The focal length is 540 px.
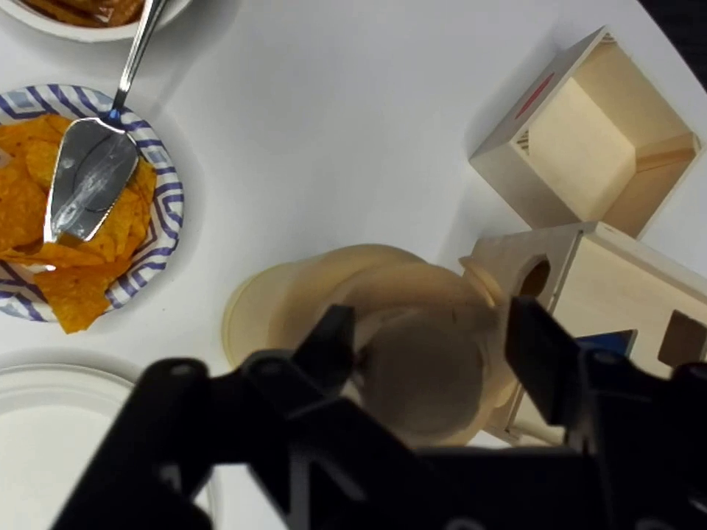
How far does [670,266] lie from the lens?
34.4 cm

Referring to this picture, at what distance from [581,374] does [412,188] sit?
13.20 inches

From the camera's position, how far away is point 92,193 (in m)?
0.358

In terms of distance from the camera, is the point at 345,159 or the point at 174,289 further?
the point at 345,159

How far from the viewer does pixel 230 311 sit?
0.386 meters

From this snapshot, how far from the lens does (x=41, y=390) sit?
358 millimetres

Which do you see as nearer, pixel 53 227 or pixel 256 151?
pixel 53 227

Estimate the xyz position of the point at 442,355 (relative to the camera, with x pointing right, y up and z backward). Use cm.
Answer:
(2.7, -2.8, -16.8)

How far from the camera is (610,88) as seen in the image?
47.0cm

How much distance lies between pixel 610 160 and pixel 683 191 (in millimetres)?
86

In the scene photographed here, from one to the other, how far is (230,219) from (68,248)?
11.3 centimetres

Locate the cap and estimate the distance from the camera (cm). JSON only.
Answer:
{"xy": [421, 376], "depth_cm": 16.5}

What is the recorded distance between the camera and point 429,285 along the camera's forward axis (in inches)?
7.17

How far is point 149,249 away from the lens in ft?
1.176

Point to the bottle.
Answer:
(293,302)

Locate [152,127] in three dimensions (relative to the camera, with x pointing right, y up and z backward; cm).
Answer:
(-13.6, 9.3, -35.8)

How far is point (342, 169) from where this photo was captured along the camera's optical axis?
16.84 inches

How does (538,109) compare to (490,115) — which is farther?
(490,115)

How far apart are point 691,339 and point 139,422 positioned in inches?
14.39
